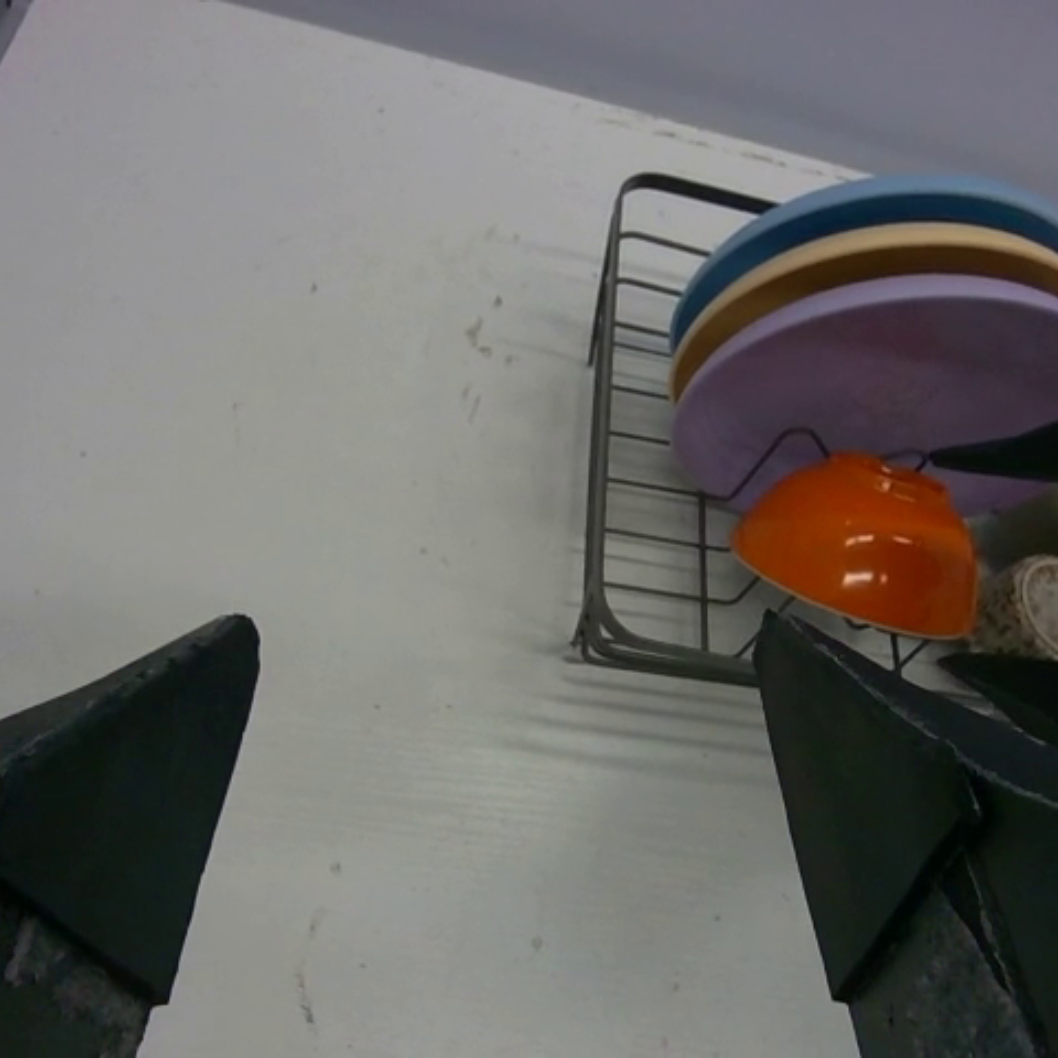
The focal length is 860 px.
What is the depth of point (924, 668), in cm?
47.5
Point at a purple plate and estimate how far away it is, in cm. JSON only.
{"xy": [907, 362], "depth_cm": 36.9}
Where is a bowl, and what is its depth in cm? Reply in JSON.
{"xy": [856, 534], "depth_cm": 37.7}
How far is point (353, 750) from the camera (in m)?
0.387
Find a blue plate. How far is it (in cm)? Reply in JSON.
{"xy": [880, 199], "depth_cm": 34.7}
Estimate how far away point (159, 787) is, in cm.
11.1
